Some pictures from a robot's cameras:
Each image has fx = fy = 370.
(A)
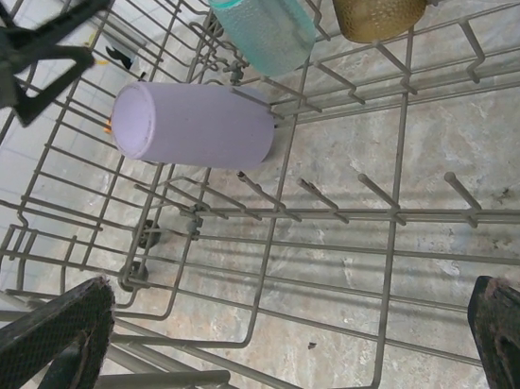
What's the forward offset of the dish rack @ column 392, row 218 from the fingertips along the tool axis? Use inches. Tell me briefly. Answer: It's 5.3 inches.
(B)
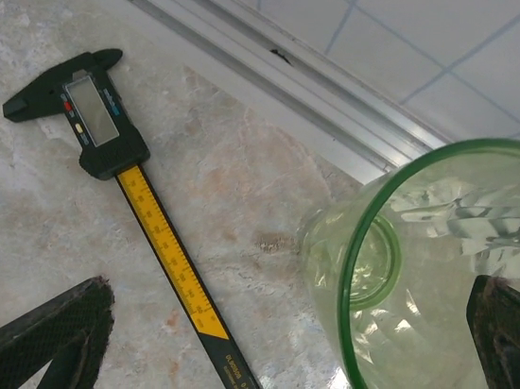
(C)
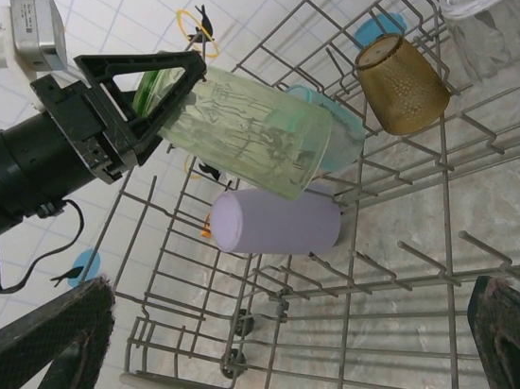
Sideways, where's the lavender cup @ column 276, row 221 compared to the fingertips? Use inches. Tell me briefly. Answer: 0.4 inches left, roughly.
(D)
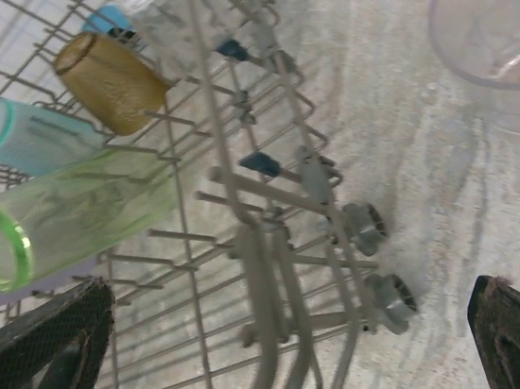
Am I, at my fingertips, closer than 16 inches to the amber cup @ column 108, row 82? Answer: yes
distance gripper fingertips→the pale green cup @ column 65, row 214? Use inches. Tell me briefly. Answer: Estimated at 8.8 inches.
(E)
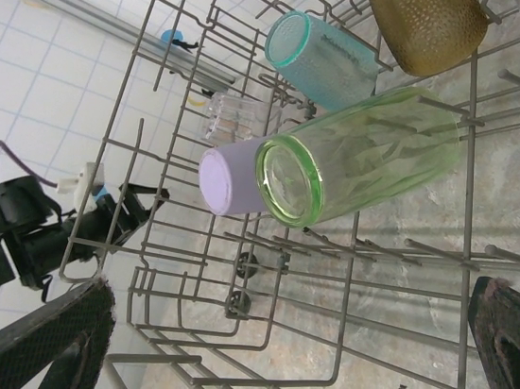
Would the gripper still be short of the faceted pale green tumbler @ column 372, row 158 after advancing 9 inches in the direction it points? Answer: no
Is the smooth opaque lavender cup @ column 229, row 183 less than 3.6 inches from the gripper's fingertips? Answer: no
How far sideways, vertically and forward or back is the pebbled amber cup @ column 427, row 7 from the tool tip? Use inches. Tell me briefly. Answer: The pebbled amber cup @ column 427, row 7 is 3.8 inches right, 2.3 inches up and 8.0 inches forward.
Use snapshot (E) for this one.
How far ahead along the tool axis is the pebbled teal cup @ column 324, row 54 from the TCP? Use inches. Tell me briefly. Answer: The pebbled teal cup @ column 324, row 54 is 10.6 inches ahead.
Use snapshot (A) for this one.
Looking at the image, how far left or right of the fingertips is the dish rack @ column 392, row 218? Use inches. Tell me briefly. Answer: Approximately 2.8 inches right.
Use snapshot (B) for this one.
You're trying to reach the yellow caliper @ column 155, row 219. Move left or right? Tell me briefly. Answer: Left, no doubt.
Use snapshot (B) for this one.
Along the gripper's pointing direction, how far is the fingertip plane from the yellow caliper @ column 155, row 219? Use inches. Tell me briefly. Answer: 4.0 inches more.
